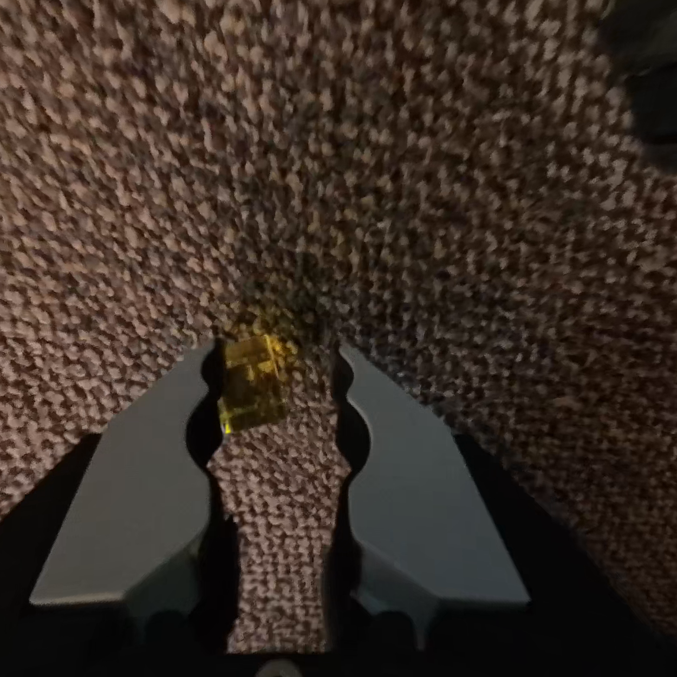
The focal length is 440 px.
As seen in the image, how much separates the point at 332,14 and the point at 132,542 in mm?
148

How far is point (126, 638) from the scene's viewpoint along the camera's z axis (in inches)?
2.14

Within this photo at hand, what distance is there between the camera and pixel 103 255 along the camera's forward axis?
0.142 meters

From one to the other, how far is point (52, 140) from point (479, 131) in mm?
134

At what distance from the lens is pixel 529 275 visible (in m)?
0.182

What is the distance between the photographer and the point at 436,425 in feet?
0.327

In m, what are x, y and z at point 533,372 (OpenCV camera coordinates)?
(0.081, 0.017, 0.197)

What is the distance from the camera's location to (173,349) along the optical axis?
0.158m

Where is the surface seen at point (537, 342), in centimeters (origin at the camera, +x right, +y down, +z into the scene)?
(8.0, 0.4, 19.3)

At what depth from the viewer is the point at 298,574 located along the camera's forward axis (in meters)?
0.210

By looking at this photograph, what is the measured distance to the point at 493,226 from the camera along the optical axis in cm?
17.1

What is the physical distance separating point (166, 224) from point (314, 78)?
64 mm

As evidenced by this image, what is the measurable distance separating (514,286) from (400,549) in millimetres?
137

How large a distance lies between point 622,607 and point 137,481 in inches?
3.16

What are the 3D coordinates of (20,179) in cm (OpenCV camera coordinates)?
(-9.8, -4.8, 13.0)

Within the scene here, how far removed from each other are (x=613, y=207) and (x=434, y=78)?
0.269 feet

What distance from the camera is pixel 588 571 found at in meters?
0.069

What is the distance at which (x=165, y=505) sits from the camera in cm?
7.1
